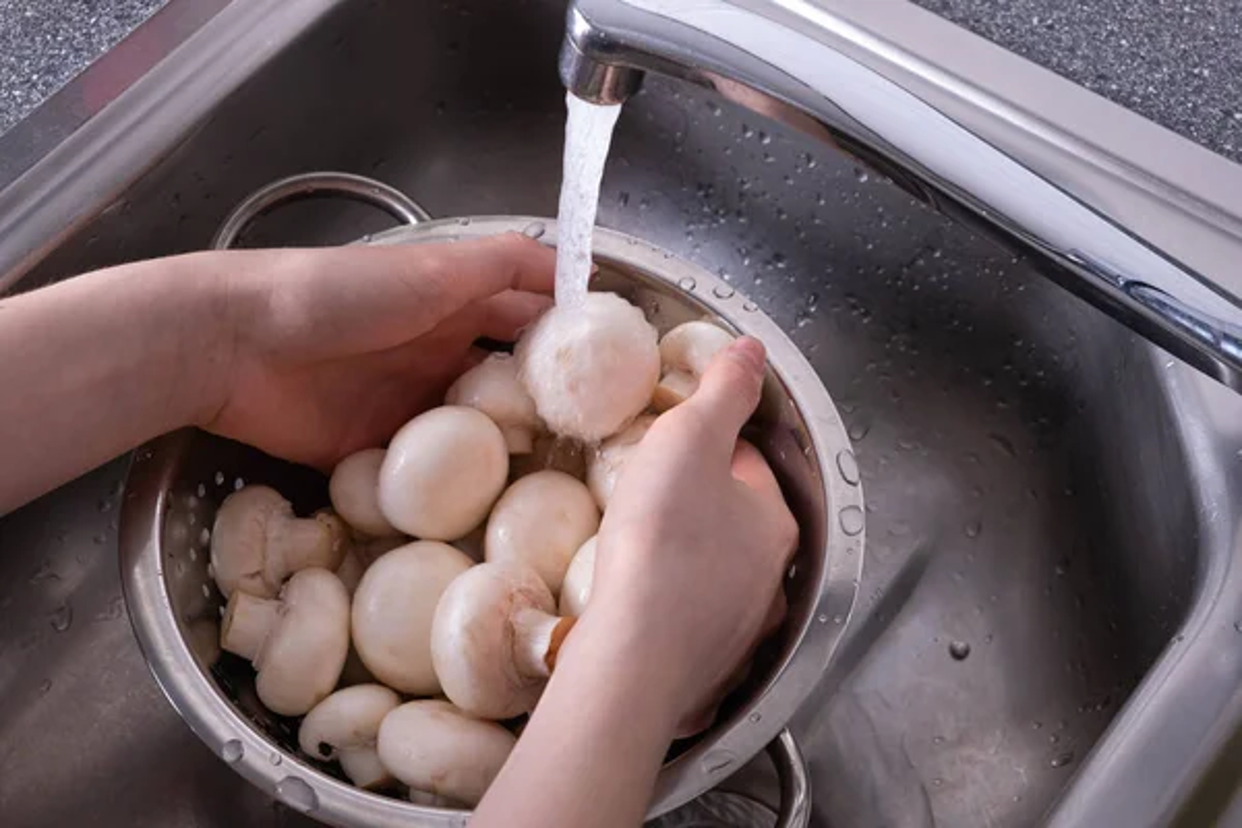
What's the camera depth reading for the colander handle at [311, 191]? around 0.707 meters
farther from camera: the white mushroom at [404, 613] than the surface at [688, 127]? no
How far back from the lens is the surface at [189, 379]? around 0.641 meters
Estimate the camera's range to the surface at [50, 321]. around 0.619 meters
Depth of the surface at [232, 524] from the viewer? around 0.665 meters
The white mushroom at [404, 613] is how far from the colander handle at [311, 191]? around 0.178 meters
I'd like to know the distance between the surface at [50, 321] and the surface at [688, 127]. around 0.306 meters
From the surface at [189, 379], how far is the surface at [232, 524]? around 0.060 meters
